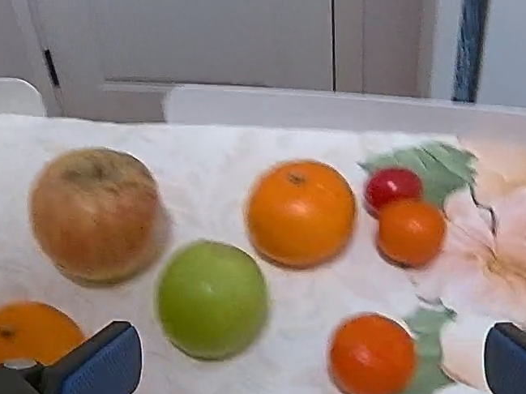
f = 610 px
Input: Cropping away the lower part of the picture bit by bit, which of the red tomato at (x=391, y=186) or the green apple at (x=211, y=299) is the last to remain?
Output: The red tomato.
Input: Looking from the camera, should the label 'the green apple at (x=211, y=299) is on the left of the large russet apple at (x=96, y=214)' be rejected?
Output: Yes.
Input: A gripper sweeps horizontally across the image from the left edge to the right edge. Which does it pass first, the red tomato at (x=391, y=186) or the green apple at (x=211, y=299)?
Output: The green apple.
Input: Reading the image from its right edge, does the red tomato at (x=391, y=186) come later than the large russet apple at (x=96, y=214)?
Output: No.
